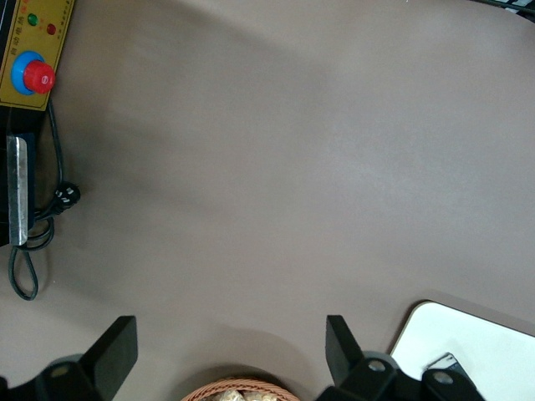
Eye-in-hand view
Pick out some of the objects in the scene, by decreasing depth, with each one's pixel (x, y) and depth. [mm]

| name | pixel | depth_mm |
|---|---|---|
| white rectangular board | [500, 360] | 540 |
| brown wicker basket | [229, 383] | 525 |
| black power cord | [66, 195] | 496 |
| yellow black control box | [33, 32] | 421 |

